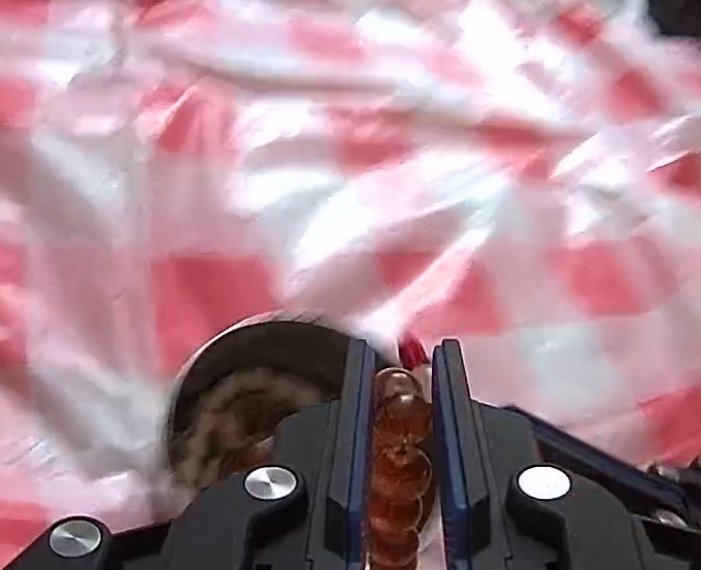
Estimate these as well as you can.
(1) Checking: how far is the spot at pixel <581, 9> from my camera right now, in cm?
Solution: Roughly 60.0 cm from the viewpoint.
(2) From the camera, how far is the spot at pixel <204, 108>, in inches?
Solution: Maybe 12.7 in.
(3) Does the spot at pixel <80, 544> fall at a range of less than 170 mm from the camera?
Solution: yes
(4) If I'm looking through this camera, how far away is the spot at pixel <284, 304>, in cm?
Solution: 27.8 cm.
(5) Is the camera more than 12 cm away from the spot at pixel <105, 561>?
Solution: no
